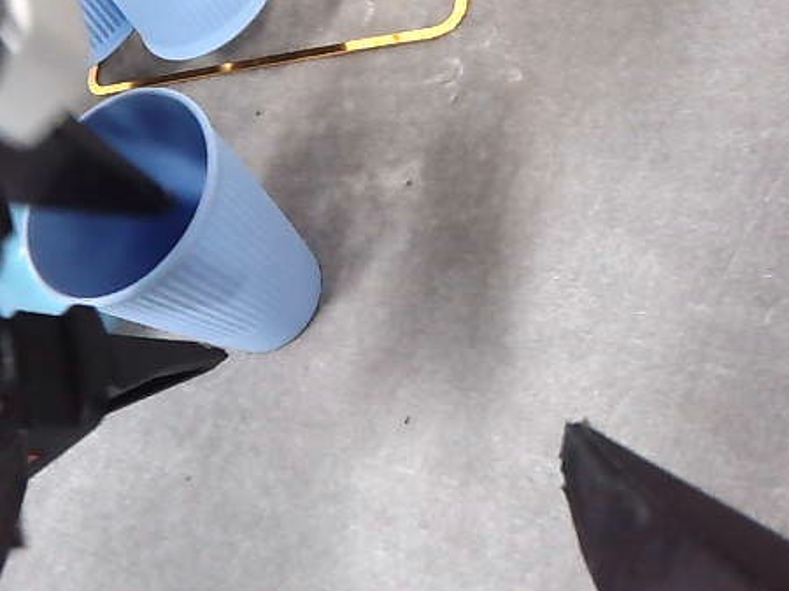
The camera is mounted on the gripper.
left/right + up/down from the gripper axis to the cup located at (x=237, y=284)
0.021m to the left / 0.036m down

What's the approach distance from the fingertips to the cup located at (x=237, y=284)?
0.153m

